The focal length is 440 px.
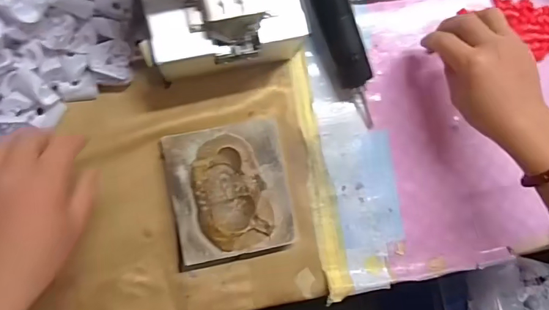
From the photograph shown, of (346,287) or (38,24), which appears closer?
(38,24)

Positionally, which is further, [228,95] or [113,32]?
[228,95]

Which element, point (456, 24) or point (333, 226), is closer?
point (456, 24)

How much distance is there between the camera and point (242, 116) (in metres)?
0.419

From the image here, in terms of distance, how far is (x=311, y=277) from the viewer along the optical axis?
426 mm

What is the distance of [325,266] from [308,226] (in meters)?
0.042

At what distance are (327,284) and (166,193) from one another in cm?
17.6

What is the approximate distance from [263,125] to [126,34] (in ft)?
0.472

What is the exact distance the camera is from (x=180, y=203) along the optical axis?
1.273 feet

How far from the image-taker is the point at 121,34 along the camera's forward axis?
1.265 ft

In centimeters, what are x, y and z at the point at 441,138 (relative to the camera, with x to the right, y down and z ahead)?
(16.8, -1.7, 44.5)

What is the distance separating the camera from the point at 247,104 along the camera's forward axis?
42.2cm

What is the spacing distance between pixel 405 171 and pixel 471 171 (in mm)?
70

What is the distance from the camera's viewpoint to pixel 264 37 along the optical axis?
350 mm

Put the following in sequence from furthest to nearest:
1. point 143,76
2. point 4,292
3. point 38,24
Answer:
point 143,76, point 38,24, point 4,292

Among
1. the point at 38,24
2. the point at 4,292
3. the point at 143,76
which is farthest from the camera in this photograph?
the point at 143,76

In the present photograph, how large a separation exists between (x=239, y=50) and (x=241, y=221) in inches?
5.89

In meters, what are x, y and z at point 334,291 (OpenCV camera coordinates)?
(0.057, 0.130, 0.420)

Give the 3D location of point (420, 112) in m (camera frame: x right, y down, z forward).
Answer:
(0.147, -0.043, 0.444)

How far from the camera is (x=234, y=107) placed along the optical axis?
421 millimetres

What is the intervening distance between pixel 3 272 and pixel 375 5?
38.8cm

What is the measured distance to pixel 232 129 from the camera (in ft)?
1.292

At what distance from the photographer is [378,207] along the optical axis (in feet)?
1.420
